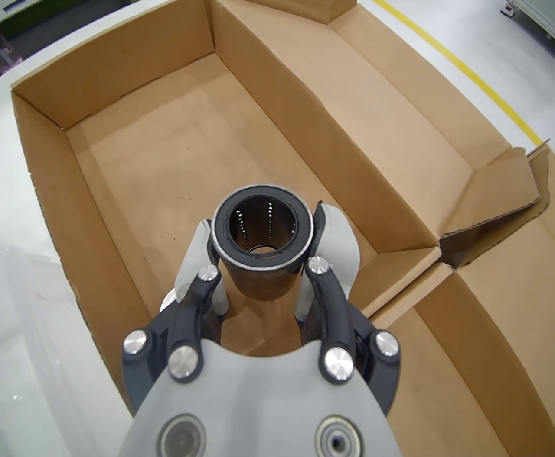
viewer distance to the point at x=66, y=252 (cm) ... 13.1
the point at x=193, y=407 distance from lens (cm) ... 4.8
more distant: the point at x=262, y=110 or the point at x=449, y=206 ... point at x=262, y=110
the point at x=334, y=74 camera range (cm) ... 19.0
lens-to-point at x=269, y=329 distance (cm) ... 17.4
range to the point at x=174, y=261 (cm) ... 18.7
